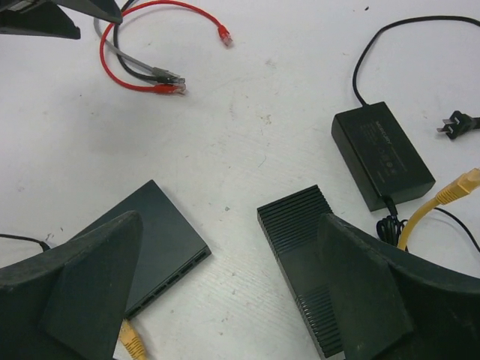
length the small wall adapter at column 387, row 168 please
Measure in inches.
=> 4.3 inches
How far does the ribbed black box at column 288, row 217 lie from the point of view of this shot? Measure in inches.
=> 12.1 inches
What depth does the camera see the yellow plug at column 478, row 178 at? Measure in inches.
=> 7.3 inches
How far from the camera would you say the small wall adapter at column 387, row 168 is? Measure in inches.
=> 12.2 inches
